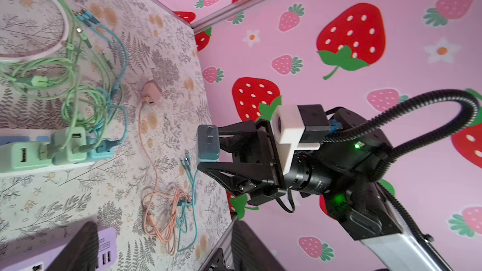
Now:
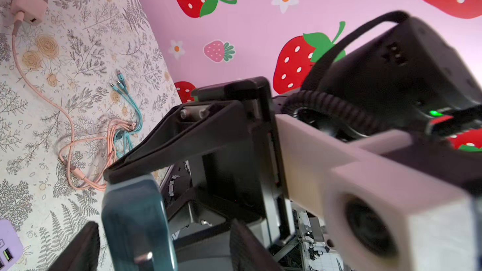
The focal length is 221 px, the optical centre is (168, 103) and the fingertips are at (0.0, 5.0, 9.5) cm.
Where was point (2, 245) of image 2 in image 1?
[108, 247]
